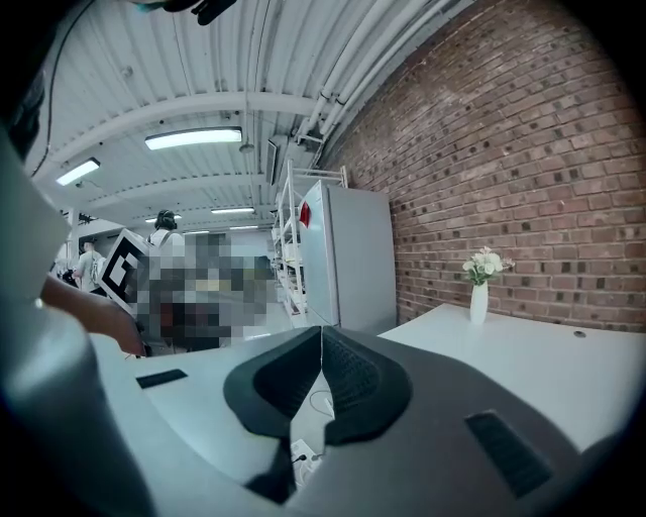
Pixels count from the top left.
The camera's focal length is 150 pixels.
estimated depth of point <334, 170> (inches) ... 74
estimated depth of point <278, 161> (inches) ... 86
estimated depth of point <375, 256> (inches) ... 39
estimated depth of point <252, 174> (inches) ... 115
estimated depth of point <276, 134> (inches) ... 75
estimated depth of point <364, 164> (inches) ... 52
